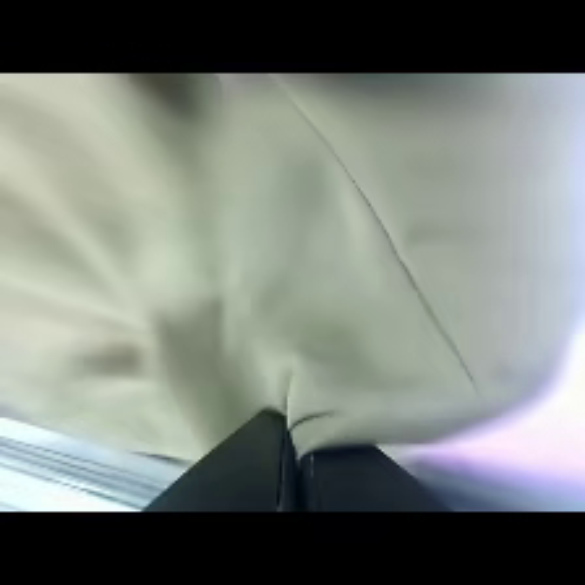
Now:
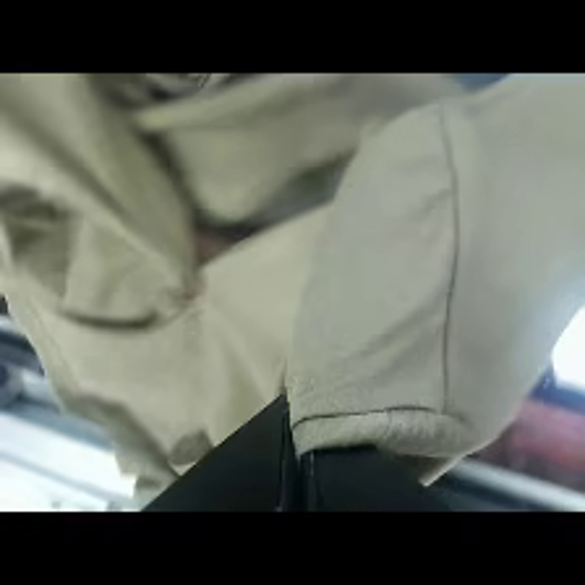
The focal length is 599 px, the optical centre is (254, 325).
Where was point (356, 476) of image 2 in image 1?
on the gripper
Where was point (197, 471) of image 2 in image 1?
on the gripper
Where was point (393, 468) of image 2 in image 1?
on the gripper
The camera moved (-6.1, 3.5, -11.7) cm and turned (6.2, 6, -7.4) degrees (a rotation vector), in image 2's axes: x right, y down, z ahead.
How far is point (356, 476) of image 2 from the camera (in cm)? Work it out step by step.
Match in image 1: it moves with the camera, so can't triangulate
Depth by eye ≈ 11.8 cm
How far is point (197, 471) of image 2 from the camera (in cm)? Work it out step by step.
Match in image 1: it moves with the camera, so can't triangulate
Depth by eye ≈ 12.0 cm
